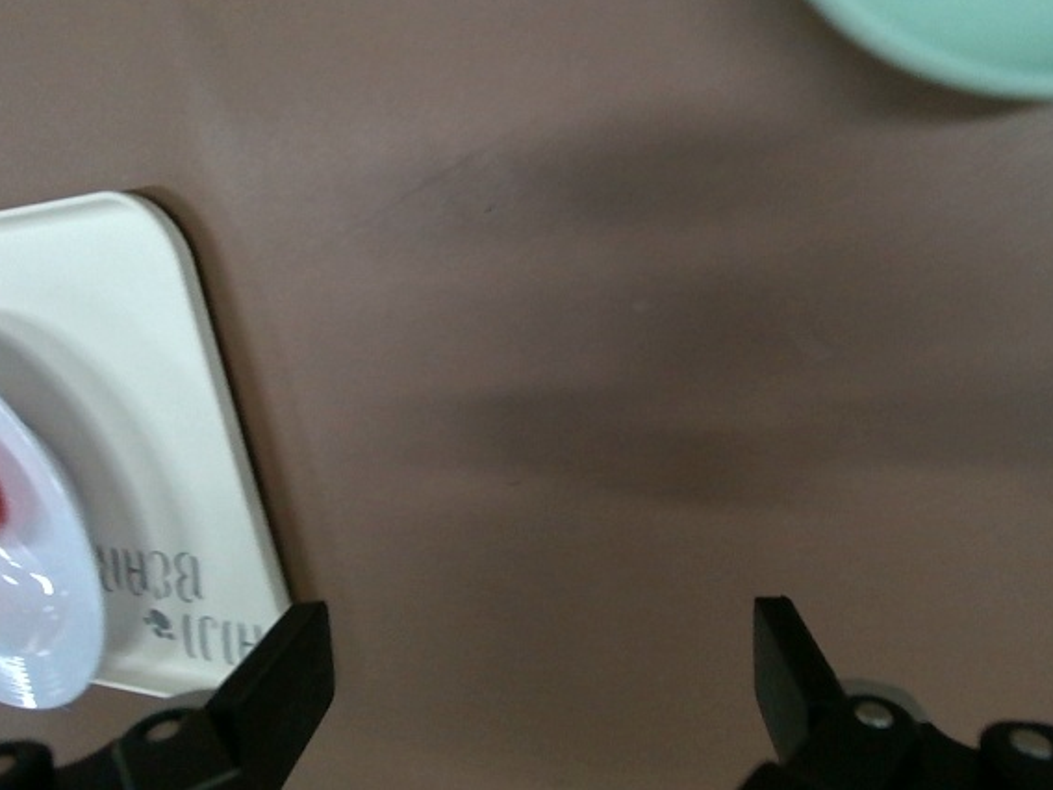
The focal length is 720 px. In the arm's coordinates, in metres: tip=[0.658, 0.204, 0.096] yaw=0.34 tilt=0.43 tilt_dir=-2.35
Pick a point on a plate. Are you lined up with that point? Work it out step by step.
Plate: pixel (50, 614)
Going straight down, the gripper lands at: (667, 439)
Offset right in the picture: about -0.373 m
Offset up in the picture: about -0.169 m
Picture right, in the arm's axes = (cos(yaw), sin(yaw)) = (cos(0.34), sin(0.34)) = (0.943, 0.333)
Picture up, in the arm's axes = (-sin(yaw), cos(yaw)) = (-0.333, 0.943)
Move = offset right * picture right + offset up * picture up = -0.373 * (0.943, 0.333) + (-0.169) * (-0.333, 0.943) = (-0.295, -0.284) m
New position = tip + move = (0.658, 0.204) + (-0.295, -0.284) = (0.363, -0.080) m
Distance to move = sqrt((-0.295)^2 + (-0.284)^2) = 0.409 m
Lined up (within 0.02 m)? 0.409 >= 0.02, so no
